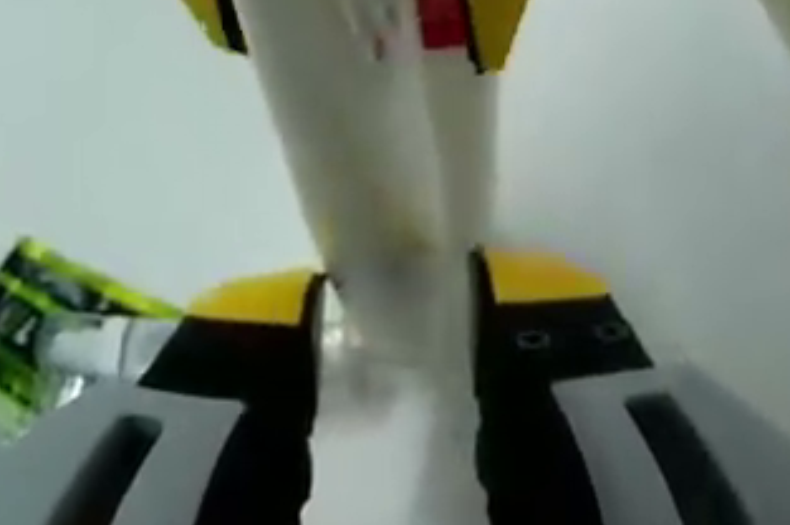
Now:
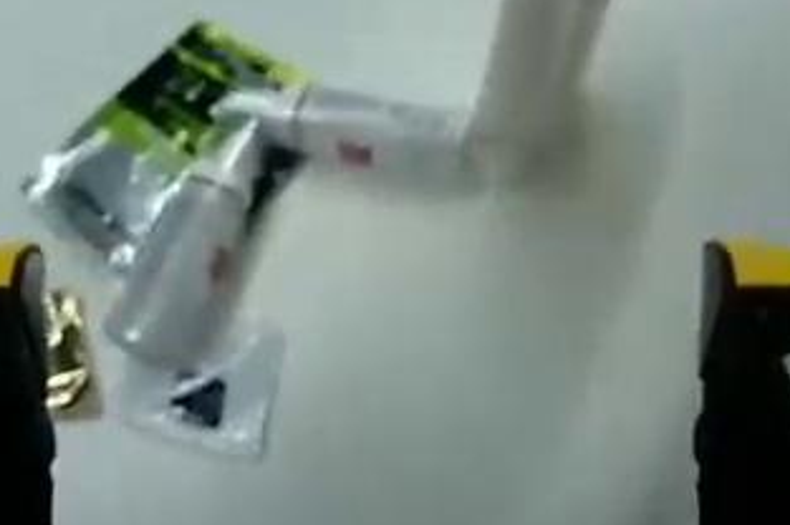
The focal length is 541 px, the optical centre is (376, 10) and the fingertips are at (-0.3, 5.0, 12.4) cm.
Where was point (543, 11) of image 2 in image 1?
[354, 159]
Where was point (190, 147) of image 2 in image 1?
[26, 401]
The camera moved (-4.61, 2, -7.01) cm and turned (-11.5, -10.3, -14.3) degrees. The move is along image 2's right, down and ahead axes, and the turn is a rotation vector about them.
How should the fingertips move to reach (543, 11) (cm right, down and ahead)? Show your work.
Same point in image 1: (354, 159)
Lens distortion: small
Without the rotation = (354, 159) rotated by (11.5, 10.3, 14.3) degrees = (428, 50)
Disparity in x = 428 - 543 = -115 px
Pixels from centre = 428 - 376 = 52 px
Depth = (focal length * move right - pixels from centre * move ahead) / disparity = (541 * (-4.61) - 52 * (-7.01)) / (-115) = (-2494.01 - (-364.52)) / (-115) = -2129.49 / (-115) = 18.5 cm
Right of the camera: about 5.9 cm
Down from the camera: about 0.0 cm
From the fingertips = (right, down, depth) - fingertips = (5.9, 0.0, 18.5) - (-0.3, 5.0, 12.4) = (6.2, -5.0, 6.1) cm
Between the fingers? no
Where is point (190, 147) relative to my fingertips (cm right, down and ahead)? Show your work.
Same point in image 1: (26, 401)
Lens distortion: too large to triangulate
Depth: about 26.3 cm
Right of the camera: about -9.7 cm
Down from the camera: about 7.1 cm
From the fingertips = (right, down, depth) - fingertips = (-9.7, 7.1, 26.3) - (-0.3, 5.0, 12.4) = (-9.4, 2.1, 13.9) cm
Between the fingers? no
